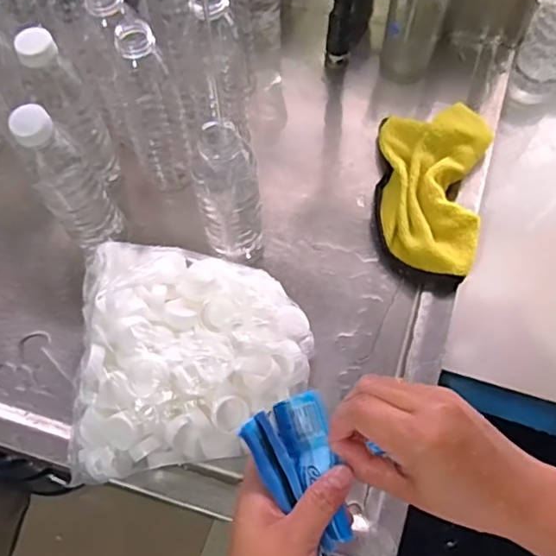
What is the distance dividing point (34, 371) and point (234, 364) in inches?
8.65

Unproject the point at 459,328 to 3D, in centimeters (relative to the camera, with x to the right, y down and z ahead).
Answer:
(18.5, 5.5, 60.8)

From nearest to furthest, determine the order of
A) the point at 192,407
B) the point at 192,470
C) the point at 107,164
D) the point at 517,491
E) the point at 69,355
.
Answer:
the point at 517,491 < the point at 192,407 < the point at 192,470 < the point at 69,355 < the point at 107,164

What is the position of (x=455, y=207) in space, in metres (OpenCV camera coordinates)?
(0.175, -0.064, 0.611)

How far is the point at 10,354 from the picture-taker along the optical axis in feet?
1.868

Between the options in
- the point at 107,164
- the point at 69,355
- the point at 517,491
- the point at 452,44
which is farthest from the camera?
the point at 452,44

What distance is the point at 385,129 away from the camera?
0.669m

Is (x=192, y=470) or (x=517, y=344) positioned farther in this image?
(x=517, y=344)

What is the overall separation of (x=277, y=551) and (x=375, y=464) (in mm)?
79

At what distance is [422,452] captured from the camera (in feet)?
1.023

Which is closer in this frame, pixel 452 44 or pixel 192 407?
pixel 192 407

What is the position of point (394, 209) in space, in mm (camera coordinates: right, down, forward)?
(118, -64, 622)

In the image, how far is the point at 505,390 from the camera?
1.952ft

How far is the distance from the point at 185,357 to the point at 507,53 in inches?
21.06

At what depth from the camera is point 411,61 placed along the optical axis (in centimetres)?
71.3

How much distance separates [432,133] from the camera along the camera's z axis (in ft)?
2.135

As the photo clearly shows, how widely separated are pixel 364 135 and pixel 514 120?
0.175 m

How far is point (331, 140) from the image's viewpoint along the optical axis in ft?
2.635

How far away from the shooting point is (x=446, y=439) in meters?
0.311

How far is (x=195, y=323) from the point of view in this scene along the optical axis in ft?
1.649

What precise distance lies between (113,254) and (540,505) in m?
0.413

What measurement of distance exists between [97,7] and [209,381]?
343 mm

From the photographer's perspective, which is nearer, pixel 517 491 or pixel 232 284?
pixel 517 491
